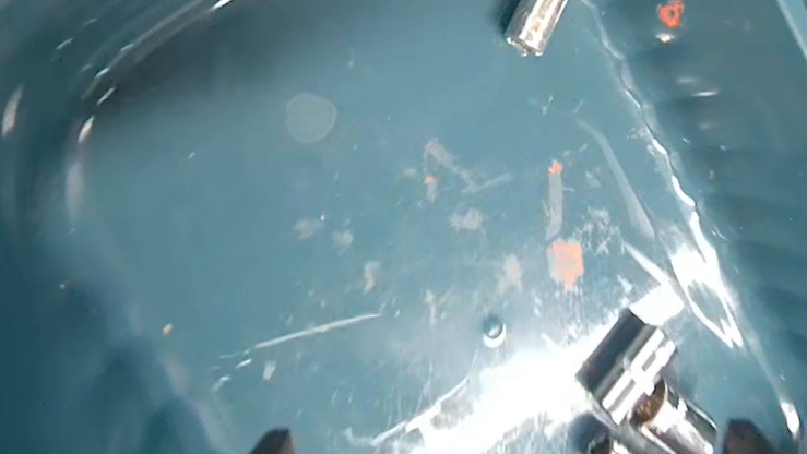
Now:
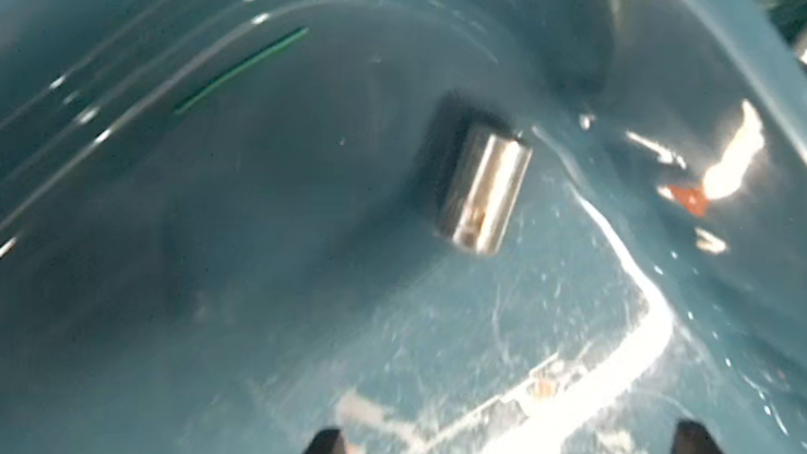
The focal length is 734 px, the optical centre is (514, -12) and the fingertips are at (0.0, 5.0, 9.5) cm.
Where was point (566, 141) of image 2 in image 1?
out of view
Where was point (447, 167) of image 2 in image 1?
out of view
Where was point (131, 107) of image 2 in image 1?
out of view
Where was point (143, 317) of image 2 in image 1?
[315, 57]
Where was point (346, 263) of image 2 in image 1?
[443, 51]
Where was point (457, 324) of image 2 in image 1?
[507, 108]
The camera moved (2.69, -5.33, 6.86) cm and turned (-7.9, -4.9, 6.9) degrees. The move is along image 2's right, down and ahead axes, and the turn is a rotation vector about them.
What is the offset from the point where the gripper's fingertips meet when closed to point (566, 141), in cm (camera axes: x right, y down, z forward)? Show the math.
Same point in image 1: out of view, so can't triangulate
Estimated depth ≈ 13.3 cm
Right of the camera ≈ 0.9 cm
Down from the camera ≈ 2.6 cm
From the fingertips = (right, down, depth) − fingertips = (0.9, 2.6, 13.3) − (0.0, 5.0, 9.5) = (0.9, -2.4, 3.8) cm
Would closing now pinch that exact spot? no
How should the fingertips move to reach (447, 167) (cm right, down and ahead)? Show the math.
Same point in image 1: out of view, so can't triangulate
Estimated depth ≈ 12.8 cm
Right of the camera ≈ -1.2 cm
Down from the camera ≈ 2.9 cm
From the fingertips = (right, down, depth) − fingertips = (-1.2, 2.9, 12.8) − (0.0, 5.0, 9.5) = (-1.2, -2.1, 3.3) cm
Would closing now pinch that exact spot? no
